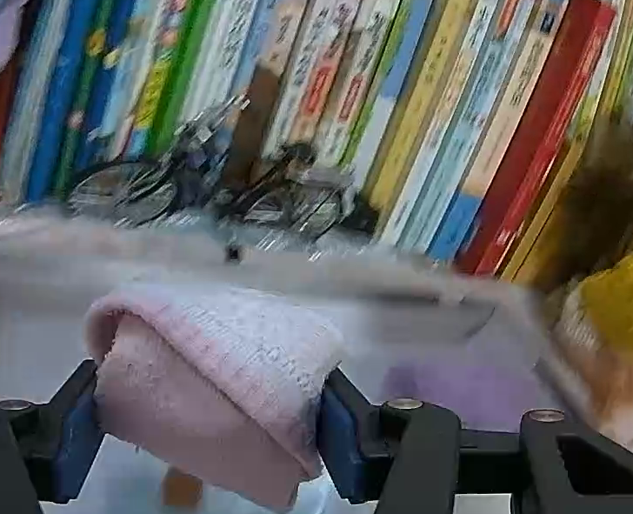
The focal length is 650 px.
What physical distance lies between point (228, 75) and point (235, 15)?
3.7 centimetres

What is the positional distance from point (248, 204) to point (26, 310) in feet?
0.536

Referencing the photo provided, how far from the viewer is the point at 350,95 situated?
414 millimetres

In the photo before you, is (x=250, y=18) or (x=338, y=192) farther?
(x=338, y=192)

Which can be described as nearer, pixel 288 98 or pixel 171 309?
pixel 171 309

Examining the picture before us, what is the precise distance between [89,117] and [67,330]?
0.131m

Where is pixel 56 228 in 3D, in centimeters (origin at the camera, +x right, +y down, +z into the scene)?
(-14.3, -1.5, 33.9)

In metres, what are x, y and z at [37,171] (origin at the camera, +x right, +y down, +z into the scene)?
(-0.159, -0.049, 0.347)

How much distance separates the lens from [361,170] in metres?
0.461

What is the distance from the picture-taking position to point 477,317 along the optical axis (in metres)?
0.393

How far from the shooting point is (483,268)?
19.29 inches

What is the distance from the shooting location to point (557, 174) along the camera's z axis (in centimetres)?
45.3

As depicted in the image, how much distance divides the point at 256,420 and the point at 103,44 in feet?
0.879

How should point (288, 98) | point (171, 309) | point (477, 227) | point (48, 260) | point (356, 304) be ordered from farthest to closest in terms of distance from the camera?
point (477, 227)
point (288, 98)
point (356, 304)
point (48, 260)
point (171, 309)

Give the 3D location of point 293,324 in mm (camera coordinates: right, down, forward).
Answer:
(-5, 14, 134)

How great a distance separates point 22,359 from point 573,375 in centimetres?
35.1

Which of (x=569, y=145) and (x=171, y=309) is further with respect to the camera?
(x=569, y=145)

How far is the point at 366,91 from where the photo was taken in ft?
1.373

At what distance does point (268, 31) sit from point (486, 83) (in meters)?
0.164

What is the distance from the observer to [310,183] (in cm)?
39.3

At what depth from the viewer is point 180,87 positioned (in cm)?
36.0

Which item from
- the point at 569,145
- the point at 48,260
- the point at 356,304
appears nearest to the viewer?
the point at 48,260

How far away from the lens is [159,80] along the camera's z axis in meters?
0.351
